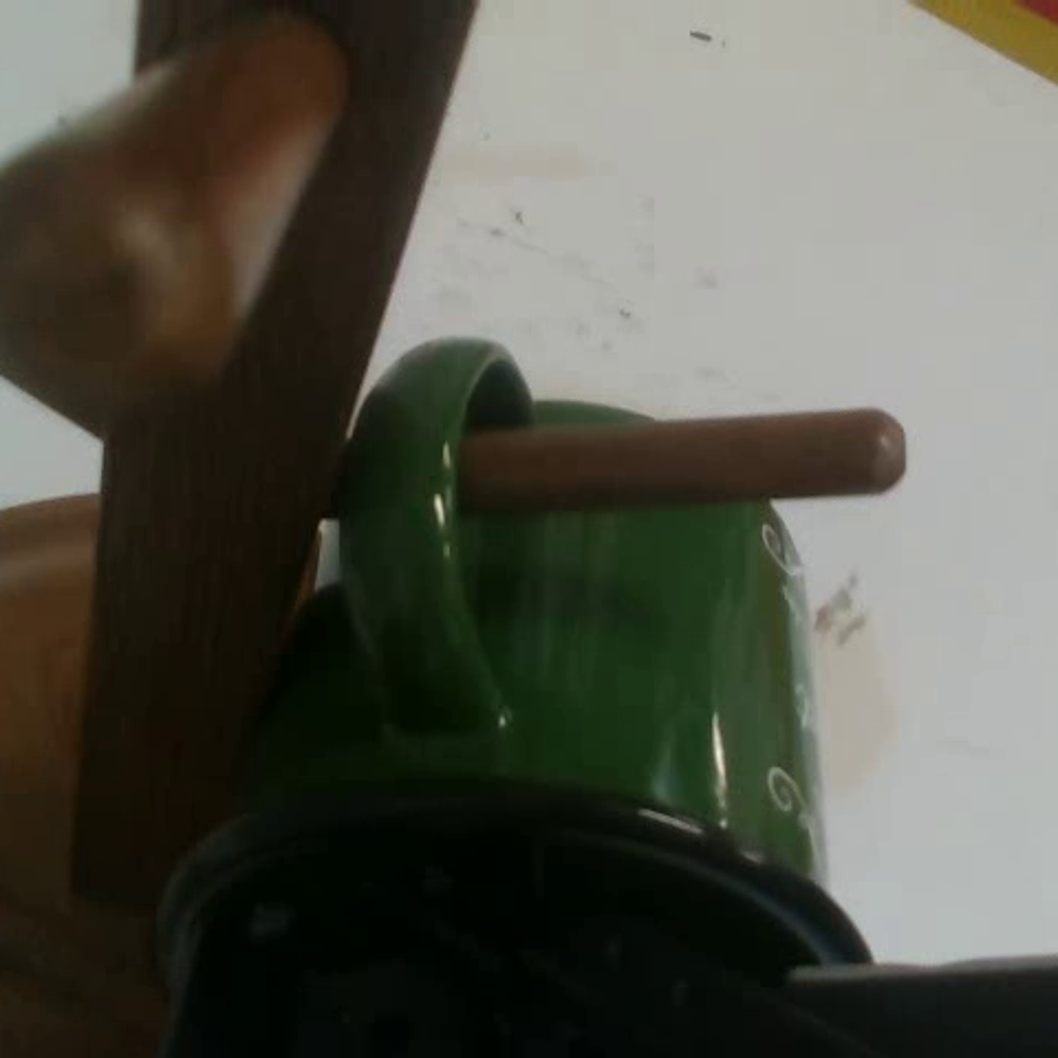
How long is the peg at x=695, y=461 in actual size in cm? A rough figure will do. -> 5
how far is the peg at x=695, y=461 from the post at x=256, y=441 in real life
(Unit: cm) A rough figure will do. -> 4
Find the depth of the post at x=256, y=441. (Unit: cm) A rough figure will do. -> 13
